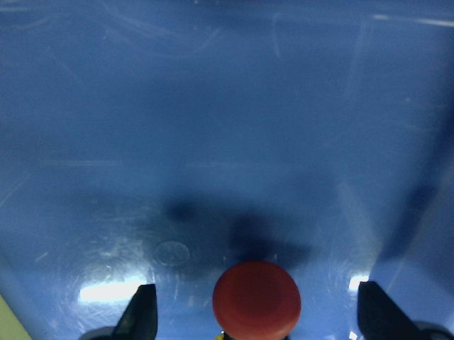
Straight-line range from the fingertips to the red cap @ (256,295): 0.018 m.
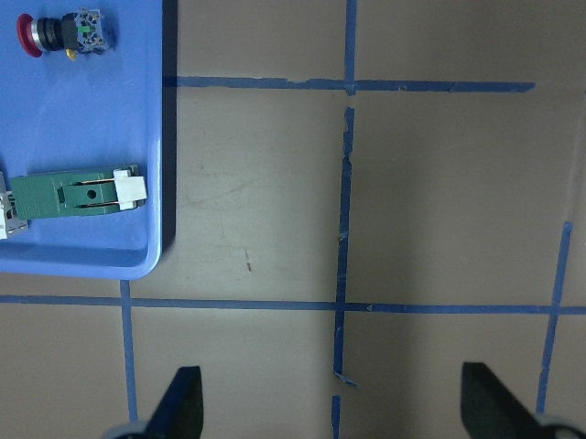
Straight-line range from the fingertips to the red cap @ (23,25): 0.417 m.
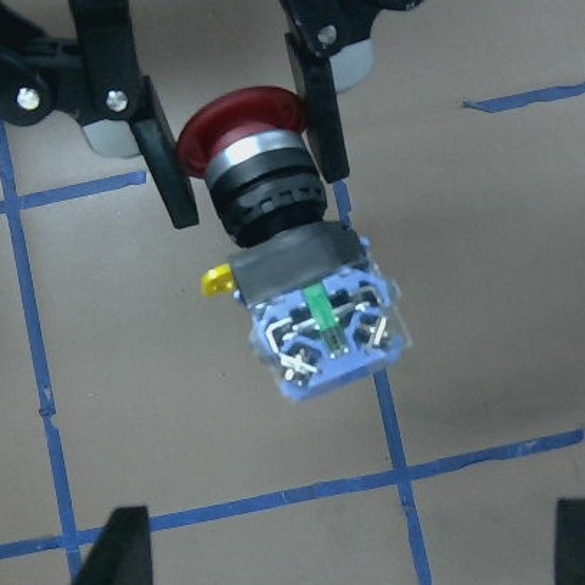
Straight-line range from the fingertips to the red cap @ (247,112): 0.110 m.
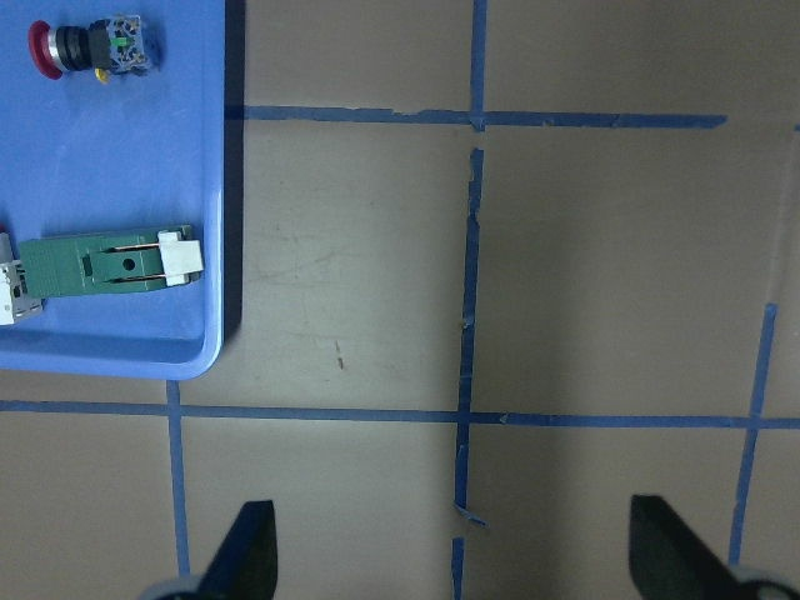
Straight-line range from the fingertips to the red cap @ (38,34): 0.422 m.
